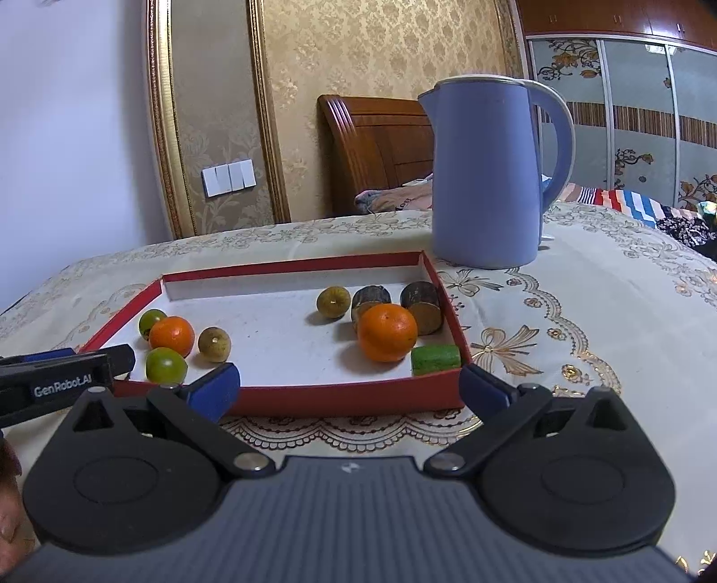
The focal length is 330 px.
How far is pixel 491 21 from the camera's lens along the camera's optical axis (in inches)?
74.85

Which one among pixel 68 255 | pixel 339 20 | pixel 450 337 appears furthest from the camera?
pixel 339 20

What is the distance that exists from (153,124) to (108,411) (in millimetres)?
1004

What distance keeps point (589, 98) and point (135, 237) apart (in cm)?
377.6

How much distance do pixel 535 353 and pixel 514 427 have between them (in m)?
0.191

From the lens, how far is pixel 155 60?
69.6 centimetres

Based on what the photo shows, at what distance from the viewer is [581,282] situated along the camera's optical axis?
31.1cm

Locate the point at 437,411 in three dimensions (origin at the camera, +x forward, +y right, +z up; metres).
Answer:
(0.193, 0.055, -0.079)

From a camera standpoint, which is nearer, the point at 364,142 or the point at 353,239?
the point at 353,239

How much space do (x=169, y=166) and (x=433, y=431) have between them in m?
0.972

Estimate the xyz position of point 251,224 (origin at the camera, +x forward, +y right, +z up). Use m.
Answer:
(1.081, -0.327, 0.202)

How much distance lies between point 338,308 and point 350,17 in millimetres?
1487

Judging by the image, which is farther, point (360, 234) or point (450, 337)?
point (360, 234)

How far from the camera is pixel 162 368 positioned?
218 millimetres

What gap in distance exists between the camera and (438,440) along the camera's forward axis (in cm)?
17.3

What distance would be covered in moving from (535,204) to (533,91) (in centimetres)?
14.6

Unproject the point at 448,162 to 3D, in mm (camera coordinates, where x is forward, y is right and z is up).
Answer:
(373, 120, 147)

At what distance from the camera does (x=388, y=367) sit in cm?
23.7

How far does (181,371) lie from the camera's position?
0.229m

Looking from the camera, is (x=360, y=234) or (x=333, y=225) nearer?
(x=360, y=234)

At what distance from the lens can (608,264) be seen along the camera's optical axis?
34.0 cm

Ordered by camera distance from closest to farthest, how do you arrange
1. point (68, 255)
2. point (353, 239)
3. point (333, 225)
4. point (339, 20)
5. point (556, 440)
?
point (556, 440) < point (353, 239) < point (333, 225) < point (68, 255) < point (339, 20)

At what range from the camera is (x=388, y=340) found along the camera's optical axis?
225 mm
